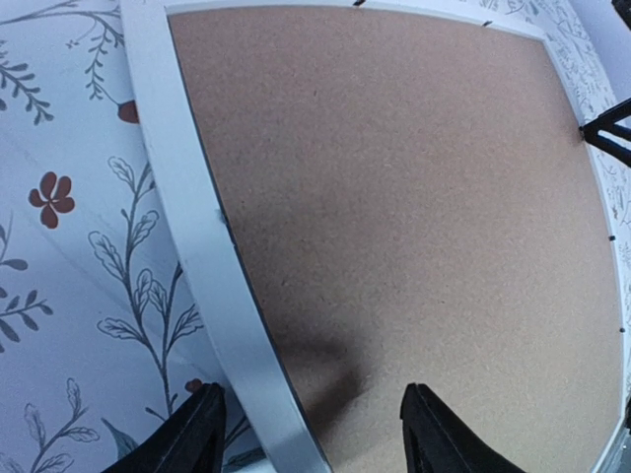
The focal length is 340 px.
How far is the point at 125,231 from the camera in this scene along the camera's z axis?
9.2 centimetres

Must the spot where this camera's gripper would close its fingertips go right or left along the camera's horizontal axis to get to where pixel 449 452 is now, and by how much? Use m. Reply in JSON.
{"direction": "right", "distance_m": 0.030}

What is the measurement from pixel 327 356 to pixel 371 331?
0.018m

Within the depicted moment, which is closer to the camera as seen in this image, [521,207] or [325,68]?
[325,68]

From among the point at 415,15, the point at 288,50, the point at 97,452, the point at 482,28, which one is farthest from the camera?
the point at 482,28

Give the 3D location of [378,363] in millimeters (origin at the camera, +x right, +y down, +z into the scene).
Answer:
(23, 45, 109)

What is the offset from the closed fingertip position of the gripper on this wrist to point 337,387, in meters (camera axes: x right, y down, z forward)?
(0.008, -0.001, 0.008)

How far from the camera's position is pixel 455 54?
0.151 meters

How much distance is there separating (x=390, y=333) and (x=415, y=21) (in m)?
0.148

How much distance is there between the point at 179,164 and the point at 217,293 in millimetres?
37

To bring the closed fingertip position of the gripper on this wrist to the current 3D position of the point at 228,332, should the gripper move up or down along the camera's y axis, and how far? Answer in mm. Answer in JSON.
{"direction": "up", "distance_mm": 24}

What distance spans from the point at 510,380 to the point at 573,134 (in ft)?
0.670

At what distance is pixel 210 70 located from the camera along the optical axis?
98 mm

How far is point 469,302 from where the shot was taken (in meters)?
0.130

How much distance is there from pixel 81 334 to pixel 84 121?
0.068 meters

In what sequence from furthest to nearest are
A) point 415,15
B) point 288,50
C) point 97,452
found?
point 415,15, point 288,50, point 97,452

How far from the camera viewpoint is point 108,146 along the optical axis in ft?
0.302

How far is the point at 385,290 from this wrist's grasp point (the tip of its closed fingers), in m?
0.045

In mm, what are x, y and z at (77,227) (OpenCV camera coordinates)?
(-72, -1, 86)

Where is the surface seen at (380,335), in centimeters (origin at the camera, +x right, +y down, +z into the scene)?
(2.3, 3.6, 11.0)

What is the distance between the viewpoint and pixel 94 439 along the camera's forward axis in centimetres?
7.7

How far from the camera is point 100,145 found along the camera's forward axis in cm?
9.1

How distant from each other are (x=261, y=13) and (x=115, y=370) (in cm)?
13.4

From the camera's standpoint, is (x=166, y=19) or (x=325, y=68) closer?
(x=166, y=19)

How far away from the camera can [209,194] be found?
3.55 inches

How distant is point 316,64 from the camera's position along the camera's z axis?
11.5 centimetres
